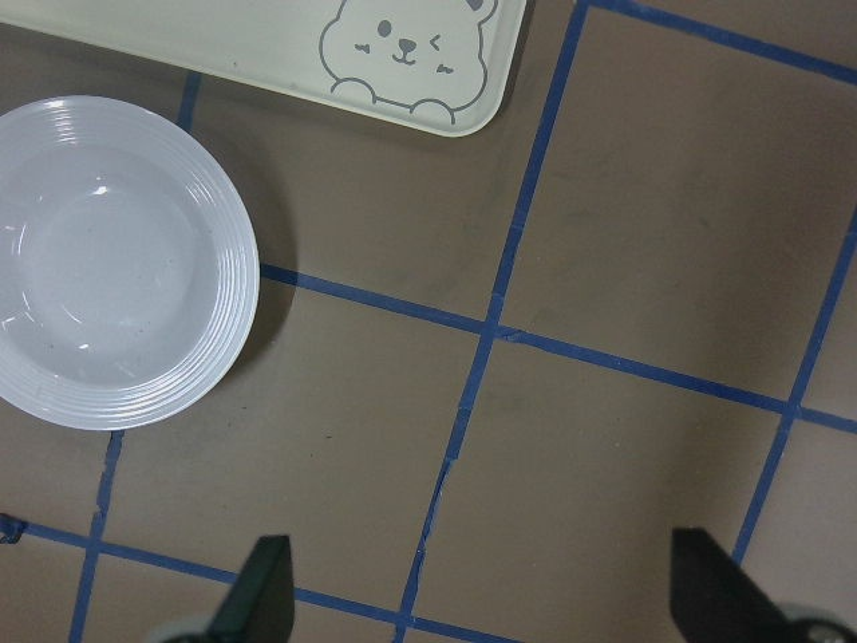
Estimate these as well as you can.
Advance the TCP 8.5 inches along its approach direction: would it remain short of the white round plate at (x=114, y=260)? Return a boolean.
True

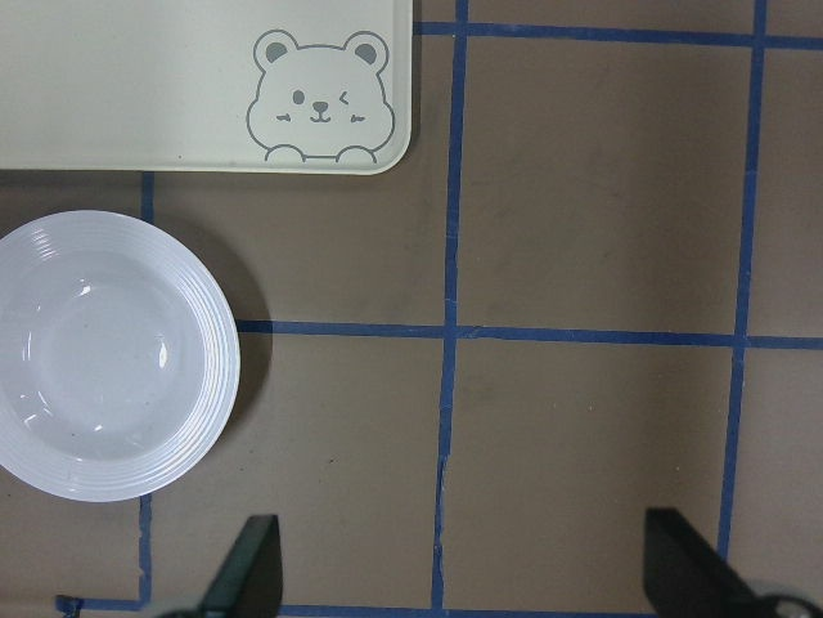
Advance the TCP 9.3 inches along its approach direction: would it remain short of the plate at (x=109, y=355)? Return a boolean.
True

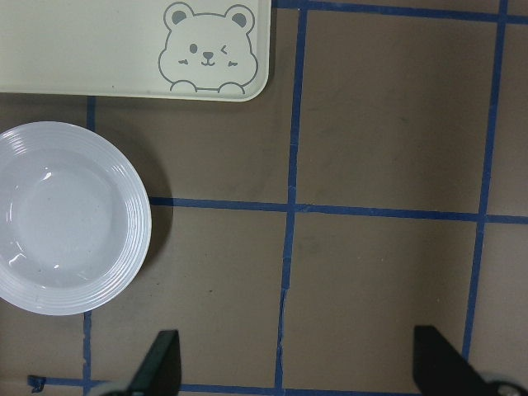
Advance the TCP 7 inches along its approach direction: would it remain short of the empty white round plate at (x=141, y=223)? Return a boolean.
True

